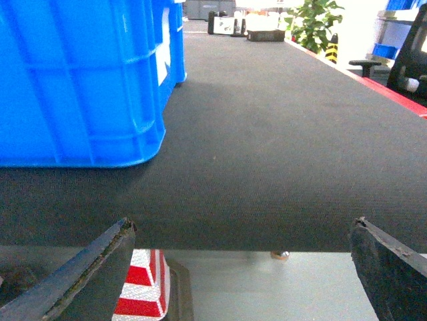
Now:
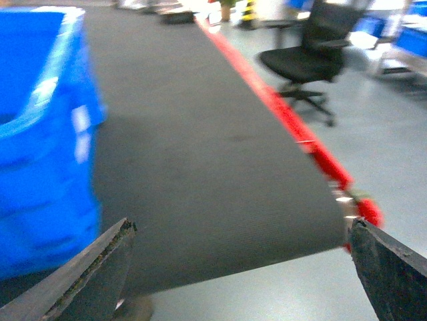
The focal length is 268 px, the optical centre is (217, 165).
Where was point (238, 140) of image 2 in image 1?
[334, 105]
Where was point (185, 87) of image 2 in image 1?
[270, 72]
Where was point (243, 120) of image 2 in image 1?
[338, 93]
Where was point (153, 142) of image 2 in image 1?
[232, 99]
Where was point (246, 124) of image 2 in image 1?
[343, 96]
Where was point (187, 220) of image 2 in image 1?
[268, 158]
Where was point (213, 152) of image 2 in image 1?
[302, 111]
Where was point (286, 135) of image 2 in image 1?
[399, 107]
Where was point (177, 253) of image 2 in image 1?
[252, 188]
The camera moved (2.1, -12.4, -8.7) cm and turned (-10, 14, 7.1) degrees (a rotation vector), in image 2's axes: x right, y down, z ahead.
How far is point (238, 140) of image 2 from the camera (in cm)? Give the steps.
Same point in image 1: (334, 105)
Lens distortion: small
Without the rotation = (334, 105) rotated by (10, -14, -7.1) degrees = (256, 49)
Disparity in y = 49 - 140 = -91 px
Pixels from centre = 49 - 165 = -116 px
Depth = (focal length · move down - pixels from centre · move ahead) / disparity = (268 · (-12.4) - (-116) · (-8.7)) / (-91) = (-3323.2 - 1009.2) / (-91) = -4332.4 / (-91) = 47.6 cm
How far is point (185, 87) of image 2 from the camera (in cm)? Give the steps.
Same point in image 1: (270, 72)
Lens distortion: small
Without the rotation = (270, 72) rotated by (10, -14, -7.1) degrees = (190, 15)
Disparity in y = 15 - 87 = -72 px
Pixels from centre = 15 - 165 = -150 px
Depth = (focal length · move down - pixels from centre · move ahead) / disparity = (268 · (-12.4) - (-150) · (-8.7)) / (-72) = (-3323.2 - 1305) / (-72) = -4628.2 / (-72) = 64.3 cm
